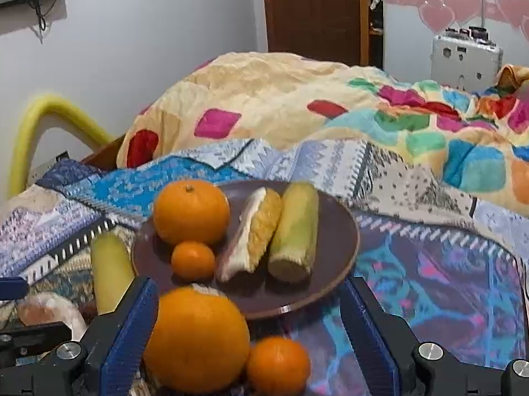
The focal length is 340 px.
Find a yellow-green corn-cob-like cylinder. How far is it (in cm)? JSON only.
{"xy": [291, 252], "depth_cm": 23.4}
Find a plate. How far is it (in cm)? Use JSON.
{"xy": [261, 297], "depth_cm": 24.2}
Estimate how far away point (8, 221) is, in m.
0.478
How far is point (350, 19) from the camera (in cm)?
227.8
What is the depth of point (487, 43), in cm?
124.9
